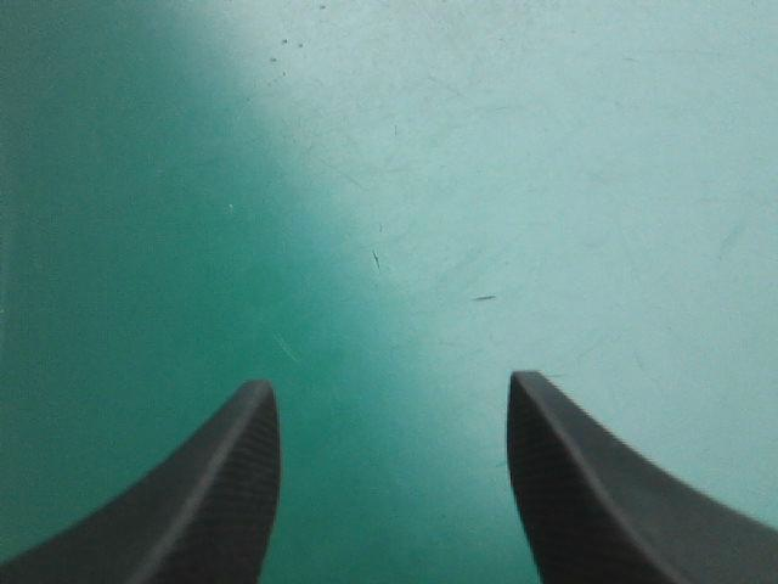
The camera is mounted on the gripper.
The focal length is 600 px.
Relative to the jaws, the side-to-side position of the teal-green bench cover near (548,181) is 0.070 m to the right.
In the end effector's frame, the teal-green bench cover near (548,181)'s up/down displacement from the approach line is 0.013 m up.
Only counting the approach direction, the teal-green bench cover near (548,181) is forward of the fingertip plane by 0.151 m.
